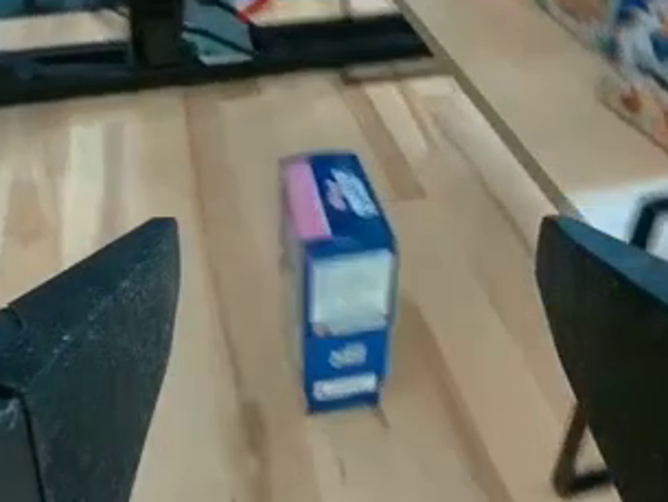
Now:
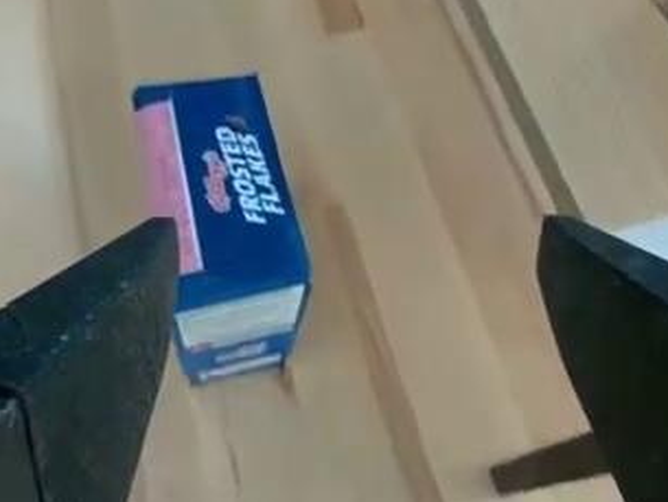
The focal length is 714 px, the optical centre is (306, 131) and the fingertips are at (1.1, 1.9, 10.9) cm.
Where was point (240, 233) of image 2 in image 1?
[351, 221]
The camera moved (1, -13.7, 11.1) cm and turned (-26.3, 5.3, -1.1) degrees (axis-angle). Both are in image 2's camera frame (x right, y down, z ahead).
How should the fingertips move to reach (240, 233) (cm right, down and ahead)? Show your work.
Same point in image 1: (351, 221)
Lens distortion: small
With the camera's turn undone = (351, 221) rotated by (26.3, -5.3, 1.1) degrees = (286, -116)
Shift in y = -116 - 233 = -349 px
Pixels from centre = -116 - 131 = -247 px
Depth = (focal length × move down - pixels from centre × move ahead) / shift = (714 × (-13.7) - (-247) × 11.1) / (-349) = (-9781.8 - (-2741.7)) / (-349) = -7040.1 / (-349) = 20.2 cm
Right of the camera = (x - centre x) × depth / focal length = (240 - 306) × 20.2 / 714 = -1.9 cm
Down from the camera = (y - centre y) × depth / focal length = (233 - 131) × 20.2 / 714 = 2.9 cm
From the fingertips = (right, down, depth) - fingertips = (-1.9, 2.9, 20.2) - (1.1, 1.9, 10.9) = (-3.0, 1.0, 9.3) cm
Between the fingers? no
